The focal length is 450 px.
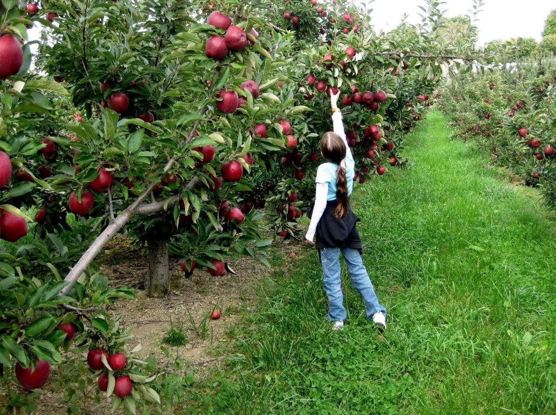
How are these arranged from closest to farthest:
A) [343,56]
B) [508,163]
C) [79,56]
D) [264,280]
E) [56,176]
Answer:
[56,176], [79,56], [343,56], [264,280], [508,163]

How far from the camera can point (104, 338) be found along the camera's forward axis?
1871 millimetres

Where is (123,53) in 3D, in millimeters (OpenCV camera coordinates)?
(-872, -874, 2555)

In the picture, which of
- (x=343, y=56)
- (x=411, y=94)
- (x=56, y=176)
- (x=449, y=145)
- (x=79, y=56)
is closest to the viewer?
(x=56, y=176)

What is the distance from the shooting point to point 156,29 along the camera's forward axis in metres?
2.65

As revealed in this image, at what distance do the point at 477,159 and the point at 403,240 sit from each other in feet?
18.1

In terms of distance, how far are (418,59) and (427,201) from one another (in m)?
2.97

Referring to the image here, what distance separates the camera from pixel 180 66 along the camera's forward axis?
2443 mm

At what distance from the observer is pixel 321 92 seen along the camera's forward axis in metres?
3.58

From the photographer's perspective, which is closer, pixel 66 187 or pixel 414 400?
pixel 66 187

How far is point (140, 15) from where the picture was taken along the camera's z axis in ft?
8.33

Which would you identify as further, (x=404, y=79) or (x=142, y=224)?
(x=404, y=79)

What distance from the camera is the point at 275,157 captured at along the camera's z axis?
3.61 metres

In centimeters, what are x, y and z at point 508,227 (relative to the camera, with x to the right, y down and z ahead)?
(250, 22, 489)

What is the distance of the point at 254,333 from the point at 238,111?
62.8 inches

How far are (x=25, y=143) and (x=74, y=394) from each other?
113 centimetres

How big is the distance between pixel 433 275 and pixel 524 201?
121 inches

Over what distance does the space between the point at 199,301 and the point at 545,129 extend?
12.2 ft

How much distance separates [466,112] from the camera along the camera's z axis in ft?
39.5

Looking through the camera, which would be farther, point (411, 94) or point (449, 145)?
point (449, 145)

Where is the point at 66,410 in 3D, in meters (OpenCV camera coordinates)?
(-0.95, 0.92, 2.04)

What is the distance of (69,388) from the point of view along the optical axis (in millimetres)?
2035

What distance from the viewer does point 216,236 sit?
2.59m
